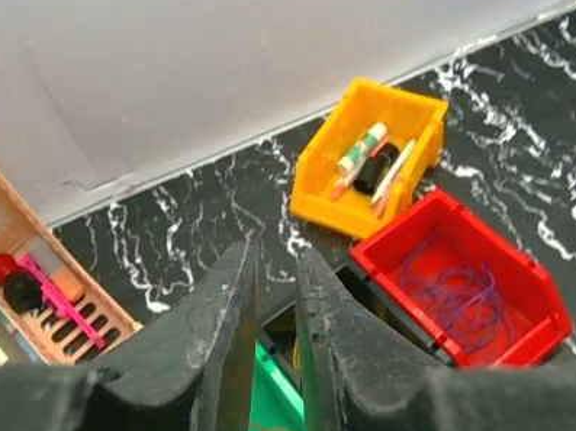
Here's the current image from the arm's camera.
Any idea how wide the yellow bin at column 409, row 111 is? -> I'd say 12.8 centimeters.
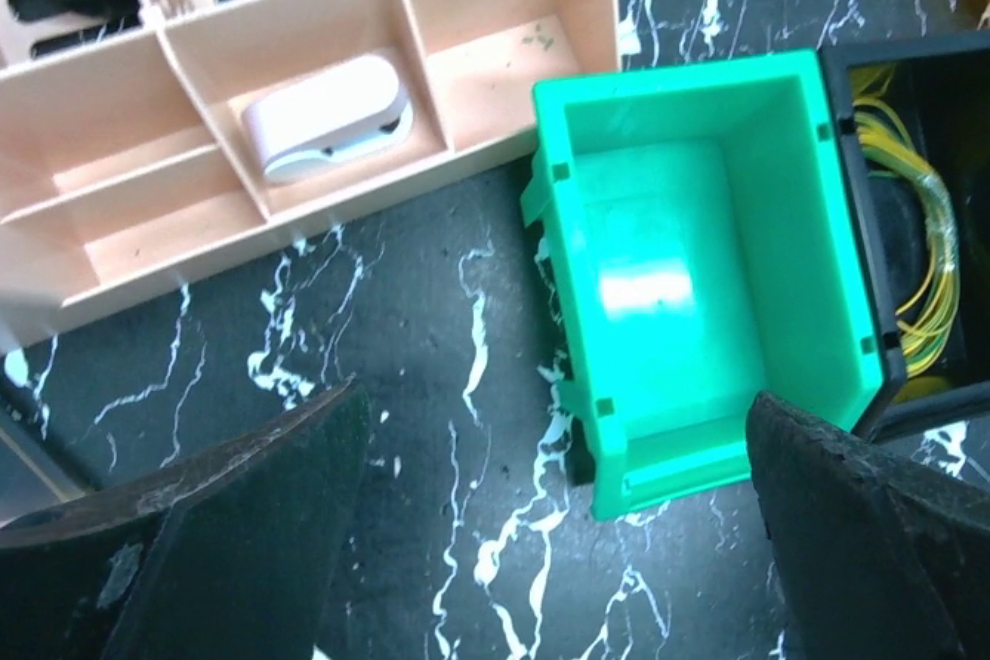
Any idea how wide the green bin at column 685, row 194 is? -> I'd say 12.3 centimeters.
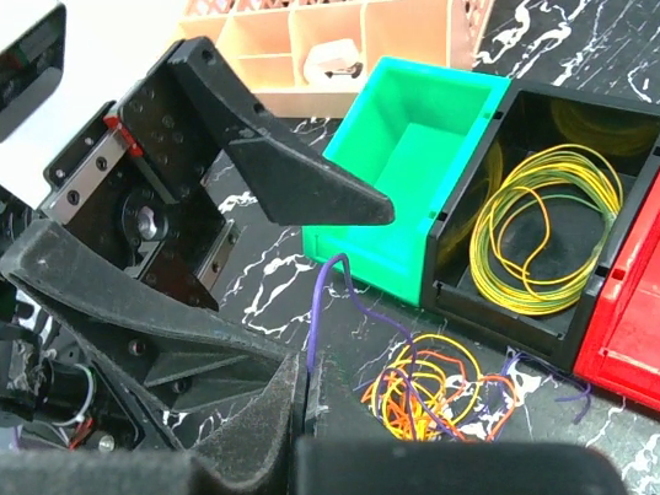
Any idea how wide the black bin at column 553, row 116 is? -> I'd say 11.6 centimeters.
